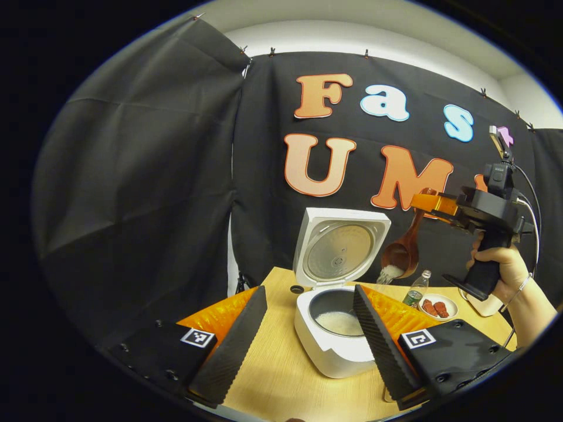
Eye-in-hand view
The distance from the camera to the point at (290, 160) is 835 millimetres.
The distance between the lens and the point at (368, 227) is 402 millimetres.
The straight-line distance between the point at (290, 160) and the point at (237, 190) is 325 millimetres.
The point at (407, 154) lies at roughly 631 millimetres from the camera.
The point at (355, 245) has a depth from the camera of 422 millimetres.
